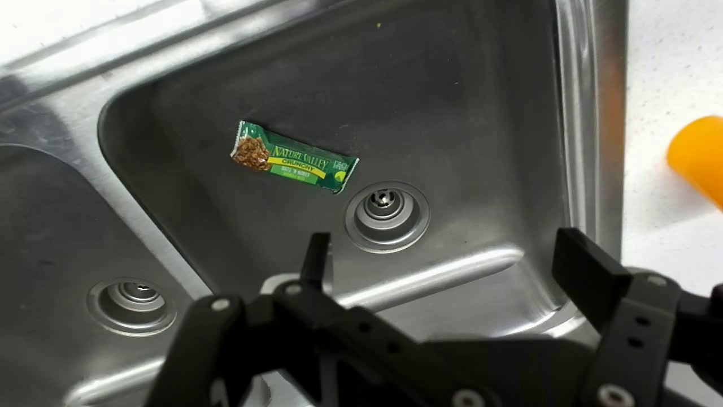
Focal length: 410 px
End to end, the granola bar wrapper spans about 0.130 m.
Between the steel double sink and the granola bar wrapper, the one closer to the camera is the steel double sink.
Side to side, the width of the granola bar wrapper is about 0.043 m.
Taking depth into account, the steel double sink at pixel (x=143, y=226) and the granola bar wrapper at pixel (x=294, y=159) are 0.164 m apart.
